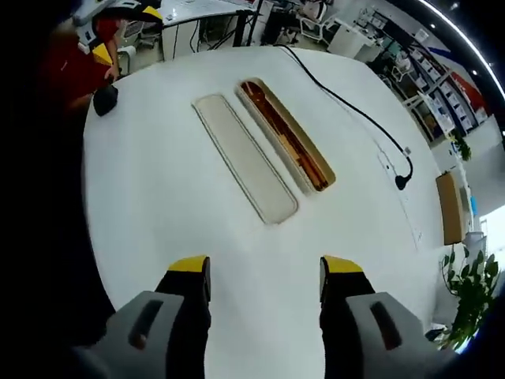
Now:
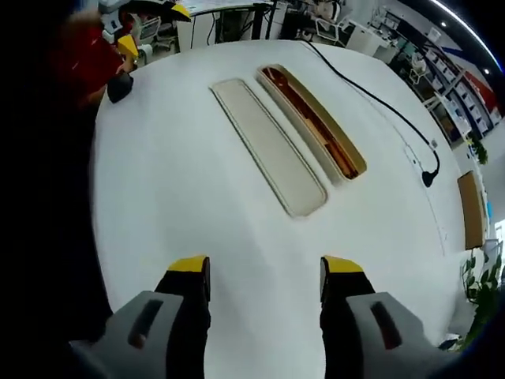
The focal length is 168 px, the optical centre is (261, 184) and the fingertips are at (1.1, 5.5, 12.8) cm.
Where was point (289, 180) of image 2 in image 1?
[264, 192]
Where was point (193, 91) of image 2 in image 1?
[176, 104]
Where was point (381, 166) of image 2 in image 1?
[351, 174]
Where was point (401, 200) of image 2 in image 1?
[371, 205]
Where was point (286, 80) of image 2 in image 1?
[264, 94]
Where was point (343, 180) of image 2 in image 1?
[312, 192]
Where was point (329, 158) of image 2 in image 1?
[300, 172]
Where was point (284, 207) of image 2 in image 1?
[260, 215]
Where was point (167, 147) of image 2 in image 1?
[154, 164]
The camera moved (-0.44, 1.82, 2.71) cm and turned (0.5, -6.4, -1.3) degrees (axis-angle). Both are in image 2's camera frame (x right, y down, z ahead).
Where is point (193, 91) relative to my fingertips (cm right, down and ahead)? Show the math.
Match in image 1: (176, 104)
Lens distortion: too large to triangulate
Depth by eye ≈ 22.9 cm
Right of the camera ≈ -11.2 cm
Down from the camera ≈ -15.4 cm
Offset = (right, down, depth) - fingertips = (-11.2, -15.4, 22.9) - (1.1, 5.5, 12.8) = (-12.3, -20.9, 10.1) cm
Between the fingers? no
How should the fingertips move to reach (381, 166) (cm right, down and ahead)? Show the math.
Match in image 1: (351, 174)
Lens distortion: too large to triangulate
Depth by eye ≈ 22.3 cm
Right of the camera ≈ 19.8 cm
Down from the camera ≈ -3.0 cm
Offset = (right, down, depth) - fingertips = (19.8, -3.0, 22.3) - (1.1, 5.5, 12.8) = (18.7, -8.5, 9.5) cm
Between the fingers? no
